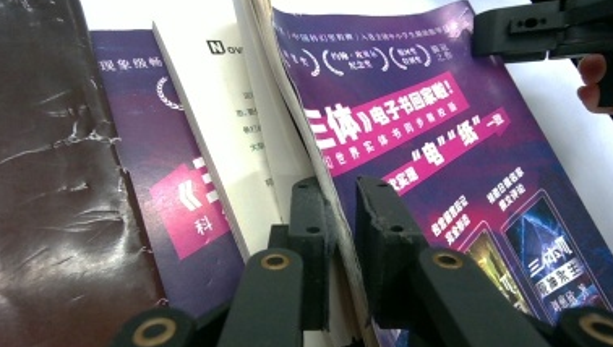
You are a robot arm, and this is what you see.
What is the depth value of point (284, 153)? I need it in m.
approximately 0.112 m
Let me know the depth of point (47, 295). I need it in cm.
approximately 8.6 cm
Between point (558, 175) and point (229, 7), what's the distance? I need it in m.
approximately 0.197 m
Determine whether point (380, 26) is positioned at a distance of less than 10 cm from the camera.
no
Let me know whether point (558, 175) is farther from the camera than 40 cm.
no
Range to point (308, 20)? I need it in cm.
approximately 16.0 cm
